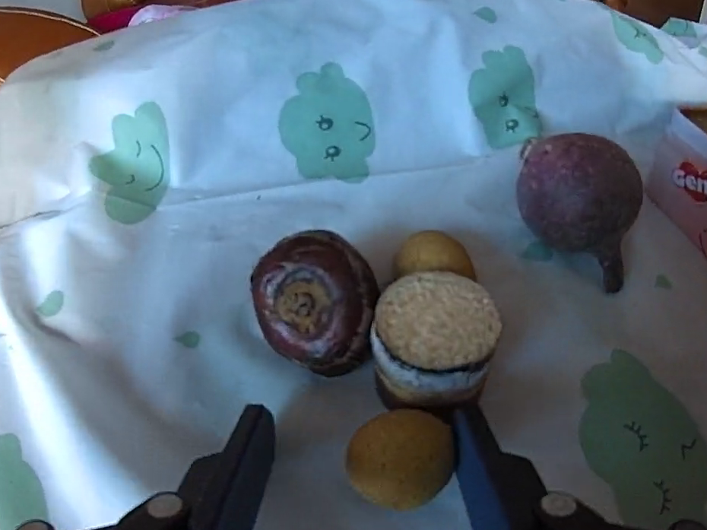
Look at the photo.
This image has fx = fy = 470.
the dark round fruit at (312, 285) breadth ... 4 cm
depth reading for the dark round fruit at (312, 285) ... 13 cm
